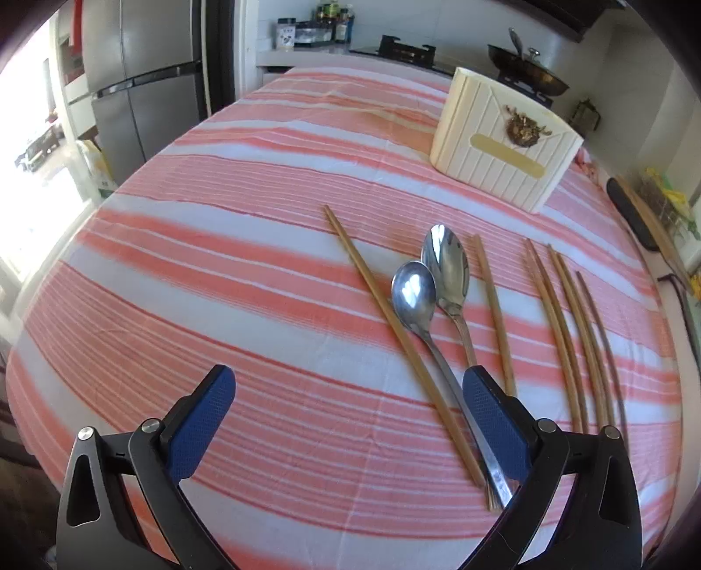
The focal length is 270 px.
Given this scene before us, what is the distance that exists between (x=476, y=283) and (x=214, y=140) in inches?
13.35

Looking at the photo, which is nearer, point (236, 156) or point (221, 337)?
point (221, 337)

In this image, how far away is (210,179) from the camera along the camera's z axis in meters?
0.229

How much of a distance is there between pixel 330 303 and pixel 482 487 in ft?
0.495

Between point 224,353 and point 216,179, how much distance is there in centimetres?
17.8

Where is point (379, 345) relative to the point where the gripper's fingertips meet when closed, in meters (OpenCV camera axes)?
(0.019, -0.002, 0.028)

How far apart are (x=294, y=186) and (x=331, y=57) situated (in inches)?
22.58

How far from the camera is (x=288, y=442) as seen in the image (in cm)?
12.1

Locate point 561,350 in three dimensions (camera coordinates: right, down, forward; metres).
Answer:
(0.176, 0.049, 0.168)

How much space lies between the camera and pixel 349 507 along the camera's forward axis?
4.09 inches

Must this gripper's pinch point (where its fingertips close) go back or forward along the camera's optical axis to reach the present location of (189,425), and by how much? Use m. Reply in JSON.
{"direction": "back", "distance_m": 0.062}

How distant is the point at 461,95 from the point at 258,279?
26.0 centimetres

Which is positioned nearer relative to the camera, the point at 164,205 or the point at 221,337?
the point at 221,337

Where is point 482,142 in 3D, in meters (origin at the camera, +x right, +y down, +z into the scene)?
(0.143, -0.157, 0.232)

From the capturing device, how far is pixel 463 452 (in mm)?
125

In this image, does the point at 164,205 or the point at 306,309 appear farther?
the point at 164,205

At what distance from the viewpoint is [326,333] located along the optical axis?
0.519ft

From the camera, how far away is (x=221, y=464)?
0.107 m

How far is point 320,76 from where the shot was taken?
0.487m

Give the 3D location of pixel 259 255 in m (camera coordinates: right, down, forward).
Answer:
(-0.063, -0.025, 0.184)

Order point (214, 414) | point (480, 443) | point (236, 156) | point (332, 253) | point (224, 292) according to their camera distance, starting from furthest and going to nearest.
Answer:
1. point (236, 156)
2. point (332, 253)
3. point (224, 292)
4. point (480, 443)
5. point (214, 414)

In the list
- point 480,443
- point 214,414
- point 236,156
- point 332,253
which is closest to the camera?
point 214,414

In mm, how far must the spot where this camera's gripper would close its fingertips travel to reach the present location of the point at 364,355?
25

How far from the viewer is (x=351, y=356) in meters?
0.152

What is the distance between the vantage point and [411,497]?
10.9cm

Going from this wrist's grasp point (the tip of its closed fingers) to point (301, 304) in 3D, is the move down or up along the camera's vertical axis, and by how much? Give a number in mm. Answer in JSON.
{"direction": "up", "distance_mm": 26}

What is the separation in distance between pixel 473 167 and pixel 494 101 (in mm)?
85
